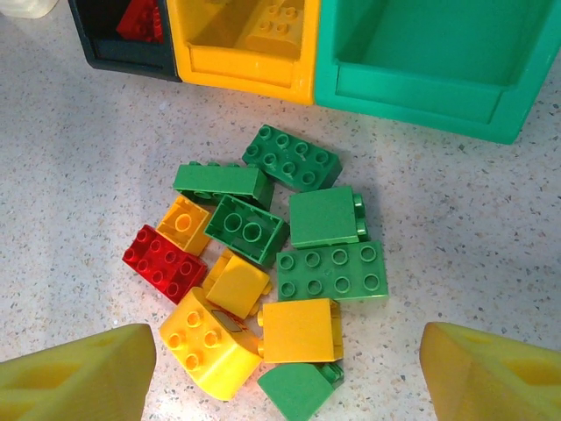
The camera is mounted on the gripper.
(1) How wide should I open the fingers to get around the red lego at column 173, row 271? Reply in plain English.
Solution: 29 mm or so.
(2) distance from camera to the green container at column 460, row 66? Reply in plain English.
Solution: Estimated at 234 mm.
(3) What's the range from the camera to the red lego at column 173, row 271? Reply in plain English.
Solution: The depth is 234 mm.
